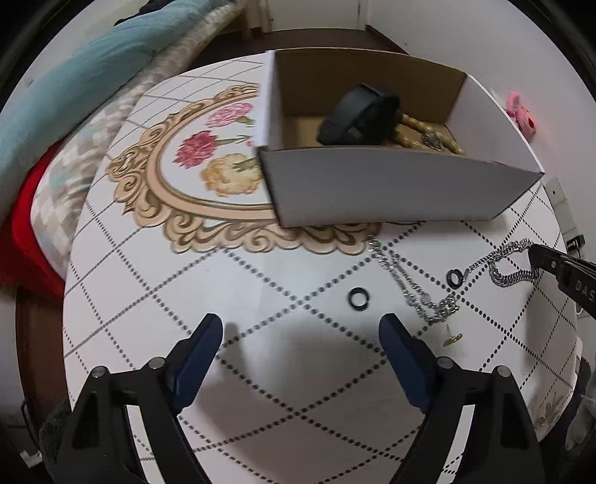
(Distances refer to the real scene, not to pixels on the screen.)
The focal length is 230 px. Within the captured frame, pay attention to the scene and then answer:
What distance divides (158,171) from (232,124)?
8.2cm

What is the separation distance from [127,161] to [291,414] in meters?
0.279

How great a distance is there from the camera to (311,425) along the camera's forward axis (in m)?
0.104

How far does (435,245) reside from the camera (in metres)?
0.136

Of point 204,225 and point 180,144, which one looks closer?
point 204,225

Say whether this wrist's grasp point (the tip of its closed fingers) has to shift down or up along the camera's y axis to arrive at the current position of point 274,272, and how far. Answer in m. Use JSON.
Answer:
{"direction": "up", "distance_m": 0.023}

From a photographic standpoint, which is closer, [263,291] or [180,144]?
[263,291]

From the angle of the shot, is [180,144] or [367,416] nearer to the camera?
[367,416]

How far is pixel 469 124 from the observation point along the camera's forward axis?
0.138 metres

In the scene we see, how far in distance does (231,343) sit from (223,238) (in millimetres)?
68

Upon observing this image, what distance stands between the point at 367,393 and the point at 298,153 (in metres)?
0.128

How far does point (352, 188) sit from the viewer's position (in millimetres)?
107

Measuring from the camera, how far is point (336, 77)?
0.464 feet

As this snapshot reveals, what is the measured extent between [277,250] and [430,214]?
10.4 cm

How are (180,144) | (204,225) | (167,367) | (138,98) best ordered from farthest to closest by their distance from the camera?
1. (138,98)
2. (180,144)
3. (204,225)
4. (167,367)

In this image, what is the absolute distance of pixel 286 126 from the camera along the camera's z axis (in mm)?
175

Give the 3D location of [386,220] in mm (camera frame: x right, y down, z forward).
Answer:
(56, -21, 140)

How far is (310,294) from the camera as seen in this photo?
0.131m

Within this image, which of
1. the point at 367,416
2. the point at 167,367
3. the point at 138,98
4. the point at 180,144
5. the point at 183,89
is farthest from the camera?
the point at 138,98

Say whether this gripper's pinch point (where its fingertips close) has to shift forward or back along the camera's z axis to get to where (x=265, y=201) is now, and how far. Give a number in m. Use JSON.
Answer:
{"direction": "forward", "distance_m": 0.022}

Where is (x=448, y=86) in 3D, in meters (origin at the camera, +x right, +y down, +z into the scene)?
(0.135, -0.151, 0.131)

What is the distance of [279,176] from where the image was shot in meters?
0.096

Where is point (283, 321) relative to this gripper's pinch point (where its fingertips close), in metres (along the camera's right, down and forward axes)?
(-0.009, 0.004, -0.004)

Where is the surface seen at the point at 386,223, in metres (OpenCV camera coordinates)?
(0.057, -0.020, 0.143)

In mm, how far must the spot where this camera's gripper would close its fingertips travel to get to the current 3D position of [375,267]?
53

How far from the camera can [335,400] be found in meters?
0.109

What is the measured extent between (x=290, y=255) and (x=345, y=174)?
6.2 centimetres
